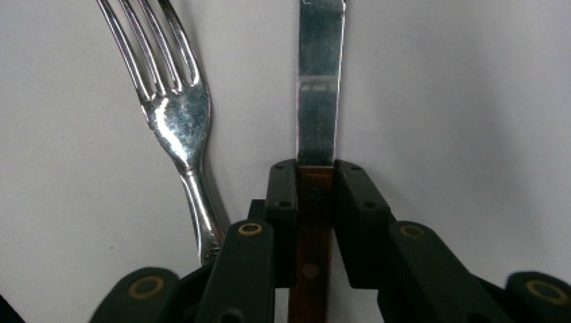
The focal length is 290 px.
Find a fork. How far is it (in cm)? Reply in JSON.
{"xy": [175, 101], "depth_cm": 10.1}
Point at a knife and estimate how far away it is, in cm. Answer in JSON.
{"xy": [311, 234], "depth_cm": 9.0}
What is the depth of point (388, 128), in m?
0.10
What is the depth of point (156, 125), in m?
0.10
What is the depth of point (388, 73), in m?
0.10
